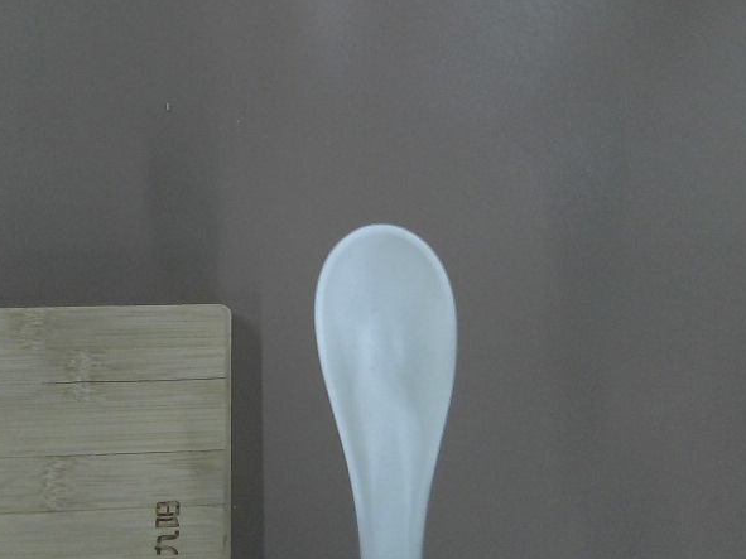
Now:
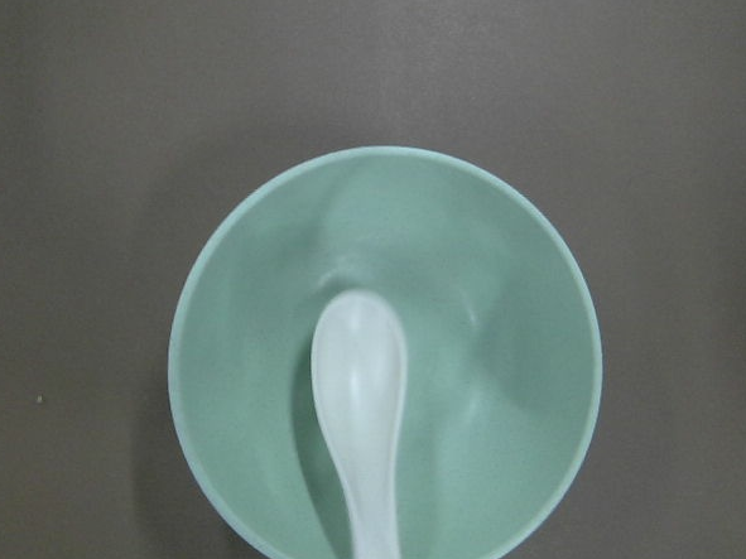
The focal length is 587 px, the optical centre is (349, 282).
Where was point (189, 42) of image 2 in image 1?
out of view
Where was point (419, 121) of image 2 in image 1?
out of view
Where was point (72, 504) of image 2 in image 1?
out of view
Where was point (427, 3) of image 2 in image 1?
out of view
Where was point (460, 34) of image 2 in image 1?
out of view
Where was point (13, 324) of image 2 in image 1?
[691, 507]
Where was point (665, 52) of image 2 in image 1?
out of view
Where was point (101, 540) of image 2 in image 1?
out of view
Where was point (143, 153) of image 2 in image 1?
out of view
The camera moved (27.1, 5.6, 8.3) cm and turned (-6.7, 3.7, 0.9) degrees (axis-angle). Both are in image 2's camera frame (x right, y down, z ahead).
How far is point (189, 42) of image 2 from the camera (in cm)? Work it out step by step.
Match in image 1: out of view, so can't triangulate
Estimated depth ≈ 23.4 cm
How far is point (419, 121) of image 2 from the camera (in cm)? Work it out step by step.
Match in image 1: out of view, so can't triangulate
Estimated depth ≈ 24.5 cm
